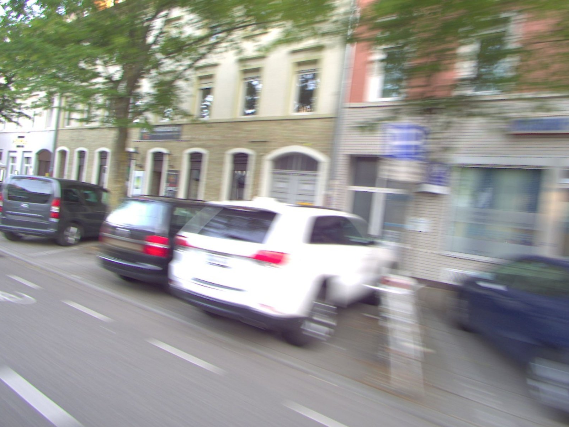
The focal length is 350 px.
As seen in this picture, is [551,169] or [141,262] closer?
[141,262]

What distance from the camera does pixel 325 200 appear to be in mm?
11193

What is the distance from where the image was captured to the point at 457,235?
30.3 feet

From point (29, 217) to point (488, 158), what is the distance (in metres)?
11.9

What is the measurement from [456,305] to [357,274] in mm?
1966

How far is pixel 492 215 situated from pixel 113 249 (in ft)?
28.1

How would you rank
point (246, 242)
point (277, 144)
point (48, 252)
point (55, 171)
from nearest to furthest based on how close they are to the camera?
point (246, 242), point (48, 252), point (277, 144), point (55, 171)

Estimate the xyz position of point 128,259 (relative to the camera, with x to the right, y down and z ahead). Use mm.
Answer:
(-2523, 719, 5814)

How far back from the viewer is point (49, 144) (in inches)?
885

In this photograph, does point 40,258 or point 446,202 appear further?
point 446,202

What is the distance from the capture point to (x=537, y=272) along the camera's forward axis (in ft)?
13.3

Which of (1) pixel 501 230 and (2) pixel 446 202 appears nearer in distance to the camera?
(1) pixel 501 230

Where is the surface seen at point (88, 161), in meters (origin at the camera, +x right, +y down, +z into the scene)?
(-10.74, -2.73, 19.81)

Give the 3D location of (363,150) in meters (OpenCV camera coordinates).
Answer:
(2.43, -1.86, 10.73)

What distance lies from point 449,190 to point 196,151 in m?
10.1

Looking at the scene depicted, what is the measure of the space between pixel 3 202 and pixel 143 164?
7894 mm

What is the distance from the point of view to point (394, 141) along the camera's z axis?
3939 millimetres

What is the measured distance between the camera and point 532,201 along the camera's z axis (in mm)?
8325

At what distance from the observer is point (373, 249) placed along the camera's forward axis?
6079 mm

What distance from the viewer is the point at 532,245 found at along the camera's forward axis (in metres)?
8.27

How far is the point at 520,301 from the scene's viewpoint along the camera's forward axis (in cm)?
402

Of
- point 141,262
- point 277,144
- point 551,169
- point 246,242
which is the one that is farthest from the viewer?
point 277,144

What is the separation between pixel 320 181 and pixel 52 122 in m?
20.6
